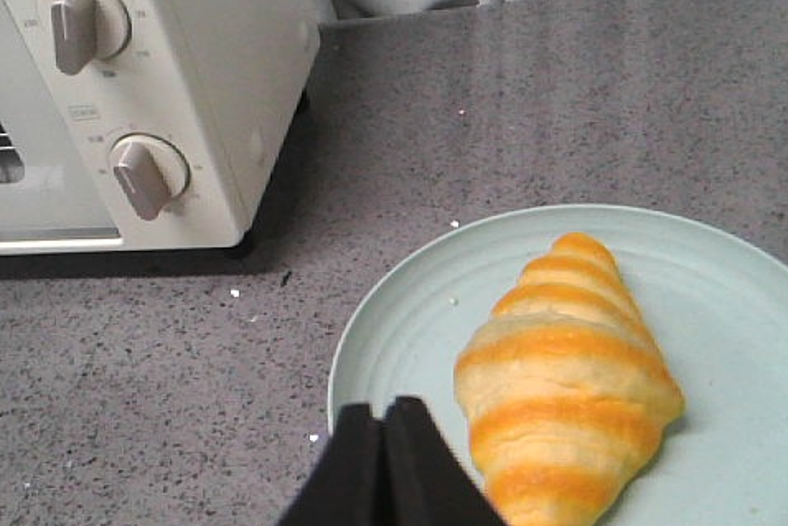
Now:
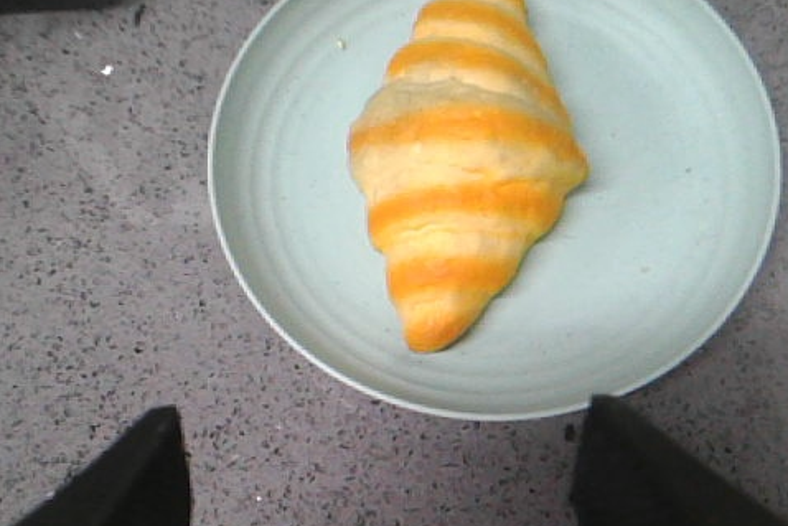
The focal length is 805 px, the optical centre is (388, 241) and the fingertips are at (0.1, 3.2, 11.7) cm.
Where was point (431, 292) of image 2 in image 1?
[528, 502]
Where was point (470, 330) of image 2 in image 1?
out of view
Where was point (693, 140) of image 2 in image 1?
out of view
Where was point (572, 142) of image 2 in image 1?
[665, 372]
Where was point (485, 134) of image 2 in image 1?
[579, 351]
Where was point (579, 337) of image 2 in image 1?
out of view
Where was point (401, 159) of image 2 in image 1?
[501, 375]
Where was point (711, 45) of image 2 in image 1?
out of view
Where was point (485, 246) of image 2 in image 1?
[582, 458]
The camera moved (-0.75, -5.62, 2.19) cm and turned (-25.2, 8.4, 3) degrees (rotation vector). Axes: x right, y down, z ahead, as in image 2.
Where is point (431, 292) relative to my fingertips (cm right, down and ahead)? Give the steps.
In image 1: (528, 502)
Lens distortion: small
Corrected for the turn = (528, 502) rotated by (25.2, -8.4, -3) degrees = (407, 133)
Parallax in y = 133 − 292 = -159 px
Pixels from centre = 133 − 241 = -108 px
Depth = (focal length × move down − pixels from centre × move ahead) / parallax = (805 × (-5.62) − (-108) × 2.19) / (-159) = (-4524.1 − (-236.52)) / (-159) = -4287.58 / (-159) = 27.0 cm
Right of the camera = (x − centre x) × depth / focal length = (431 − 388) × 27.0 / 805 = 1.4 cm
Down from the camera = (y − centre y) × depth / focal length = (292 − 241) × 27.0 / 805 = 1.7 cm
Offset = (right, down, depth) − fingertips = (1.4, 1.7, 27.0) − (0.1, 3.2, 11.7) = (1.3, -1.5, 15.3) cm
Between the fingers? no
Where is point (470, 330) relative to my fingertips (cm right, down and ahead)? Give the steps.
In image 1: out of view, so can't triangulate
Depth by eye ≈ 28.8 cm
Right of the camera = (x − centre x) × depth / focal length = (470 − 388) × 28.8 / 805 = 2.9 cm
Down from the camera = (y − centre y) × depth / focal length = (330 − 241) × 28.8 / 805 = 3.2 cm
Offset = (right, down, depth) − fingertips = (2.9, 3.2, 28.8) − (0.1, 3.2, 11.7) = (2.8, 0.0, 17.1) cm
Between the fingers? no
